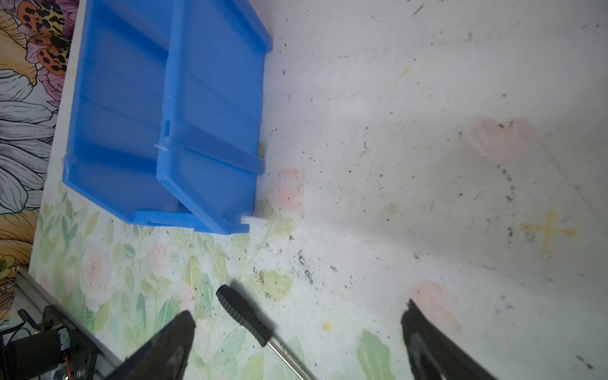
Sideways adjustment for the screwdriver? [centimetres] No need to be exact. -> left by 7cm
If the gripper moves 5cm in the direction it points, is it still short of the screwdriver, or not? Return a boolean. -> true
